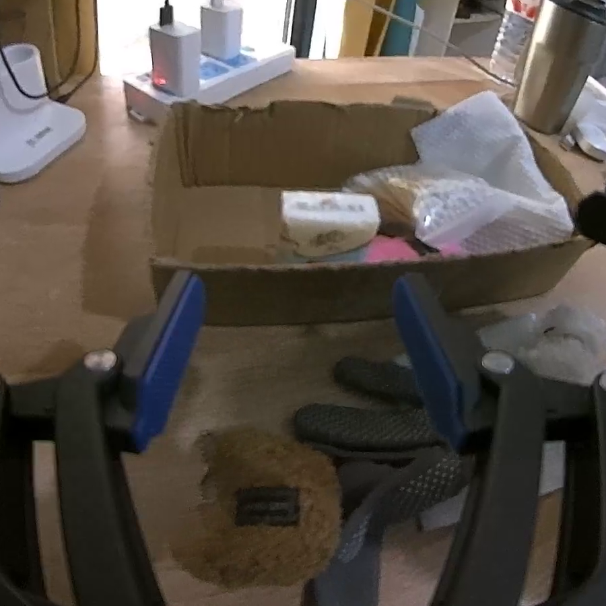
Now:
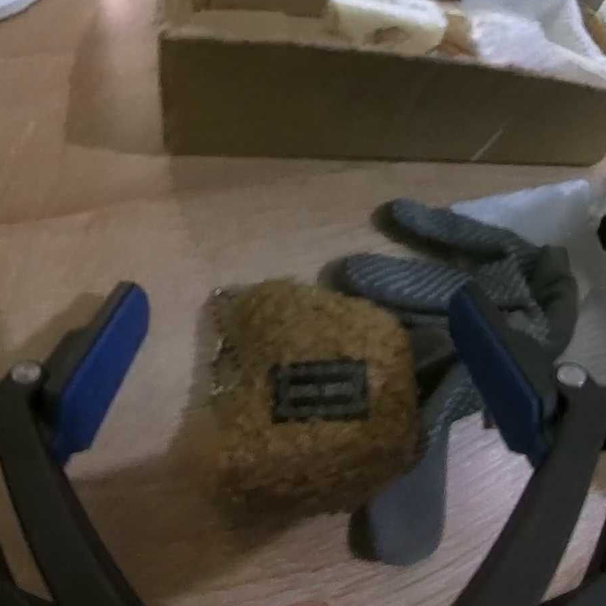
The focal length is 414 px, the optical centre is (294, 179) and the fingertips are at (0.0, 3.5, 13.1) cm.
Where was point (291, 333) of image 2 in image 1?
[250, 468]
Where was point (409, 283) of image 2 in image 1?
[349, 426]
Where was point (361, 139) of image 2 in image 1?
[316, 312]
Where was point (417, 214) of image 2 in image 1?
[362, 369]
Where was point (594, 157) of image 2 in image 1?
[545, 288]
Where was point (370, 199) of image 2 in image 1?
[326, 357]
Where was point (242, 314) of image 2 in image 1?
[219, 452]
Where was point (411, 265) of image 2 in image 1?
[353, 412]
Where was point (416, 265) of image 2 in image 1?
[357, 411]
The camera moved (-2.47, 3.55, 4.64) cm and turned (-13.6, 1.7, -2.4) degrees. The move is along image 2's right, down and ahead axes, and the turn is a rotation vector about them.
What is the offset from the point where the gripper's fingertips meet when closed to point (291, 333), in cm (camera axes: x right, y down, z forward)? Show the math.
In image 1: (250, 468)
Lens distortion: too large to triangulate
Depth by eye ≈ 10.5 cm
Right of the camera ≈ -0.1 cm
Down from the camera ≈ 4.1 cm
From the fingertips = (right, down, depth) - fingertips = (-0.1, 4.1, 10.5) - (0.0, 3.5, 13.1) = (-0.1, 0.6, -2.6) cm
If I closed now, would that point be between the fingertips? maybe
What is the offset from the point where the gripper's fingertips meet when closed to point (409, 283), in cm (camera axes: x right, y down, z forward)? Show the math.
In image 1: (349, 426)
Lens distortion: significant, but it mostly cancels in the depth
With the camera's turn undone = (349, 426) rotated by (13.6, -1.7, 2.4) degrees = (324, 308)
Shift in x = 324 - 409 = -85 px
Pixels from centre = 324 - 294 = 30 px
Depth = (focal length * move right - pixels from centre * move ahead) / shift = (414 * (-2.47) - 30 * 4.64) / (-85) = (-1022.58 - 139.2) / (-85) = -1161.78 / (-85) = 13.7 cm
Right of the camera ≈ 4.0 cm
Down from the camera ≈ 3.6 cm
From the fingertips = (right, down, depth) - fingertips = (4.0, 3.6, 13.7) - (0.0, 3.5, 13.1) = (4.0, 0.1, 0.6) cm
If I closed now, would that point be between the fingertips? maybe
